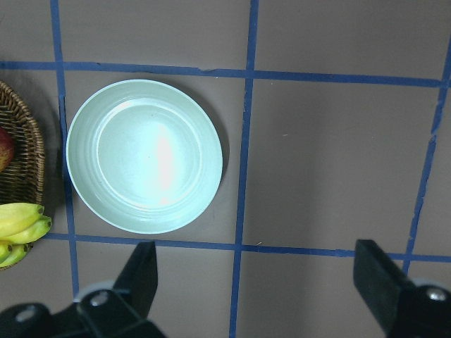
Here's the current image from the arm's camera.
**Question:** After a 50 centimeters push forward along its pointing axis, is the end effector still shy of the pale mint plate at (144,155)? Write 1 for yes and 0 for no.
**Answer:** 0

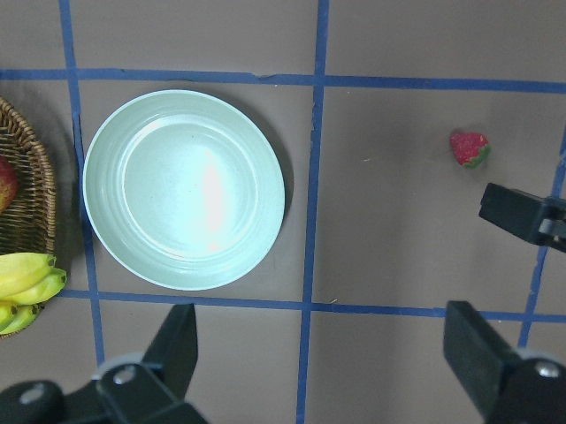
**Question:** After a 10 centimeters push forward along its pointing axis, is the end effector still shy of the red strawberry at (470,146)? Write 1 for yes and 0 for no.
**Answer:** 1

